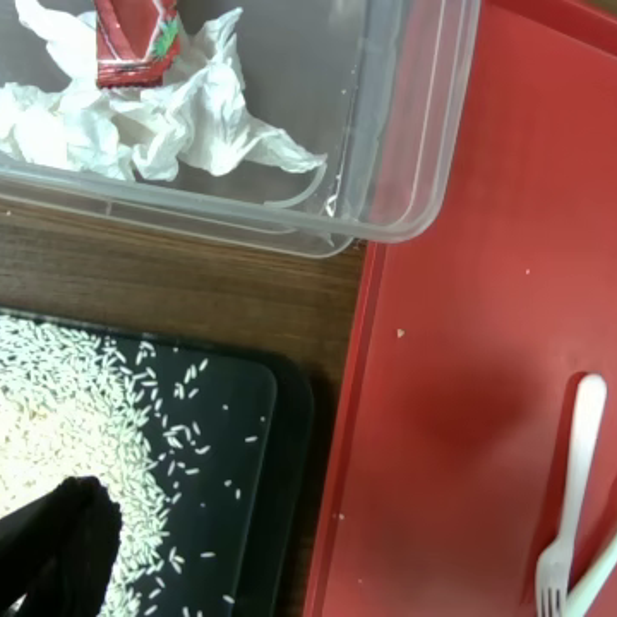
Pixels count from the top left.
TCP lateral offset to the red tray seen at <593, 263>:
13.2 cm to the right
Camera frame vertical offset sign from the gripper's centerline for the red wrapper:
up
the black tray seen at <254, 383> sideways correction:
6.4 cm to the left
sideways alignment to the red wrapper:
9.1 cm to the left
gripper approach distance the red tray seen at <593, 263>:
25.5 cm
remaining fingertip advance to the red wrapper:
16.1 cm
